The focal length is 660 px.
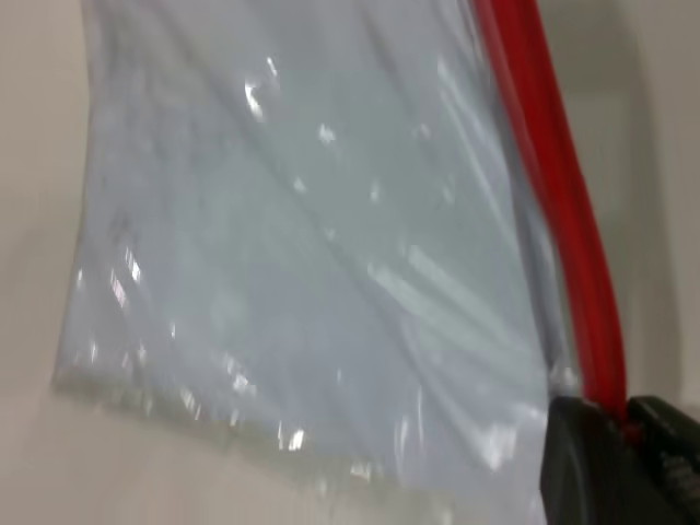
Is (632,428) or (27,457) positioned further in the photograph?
(27,457)

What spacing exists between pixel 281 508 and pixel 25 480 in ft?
0.390

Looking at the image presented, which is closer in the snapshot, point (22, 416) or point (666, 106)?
point (666, 106)

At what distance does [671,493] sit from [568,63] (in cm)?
12.6

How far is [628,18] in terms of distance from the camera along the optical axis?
0.178 meters

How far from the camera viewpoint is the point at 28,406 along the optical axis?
26.7cm

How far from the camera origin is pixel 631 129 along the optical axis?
0.171m

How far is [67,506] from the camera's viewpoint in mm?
245

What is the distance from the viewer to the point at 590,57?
0.181m

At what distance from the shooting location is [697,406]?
0.507 feet

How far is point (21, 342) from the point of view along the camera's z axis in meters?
0.276

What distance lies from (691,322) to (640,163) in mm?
41

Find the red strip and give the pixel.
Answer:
[569,219]

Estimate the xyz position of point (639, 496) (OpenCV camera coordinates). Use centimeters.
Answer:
(4.1, 3.2, 9.3)

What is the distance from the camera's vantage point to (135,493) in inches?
9.06

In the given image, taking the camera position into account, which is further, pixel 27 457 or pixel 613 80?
pixel 27 457

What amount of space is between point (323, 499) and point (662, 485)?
0.398 ft

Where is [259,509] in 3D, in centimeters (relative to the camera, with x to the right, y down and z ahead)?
(-2.6, 7.4, 20.4)
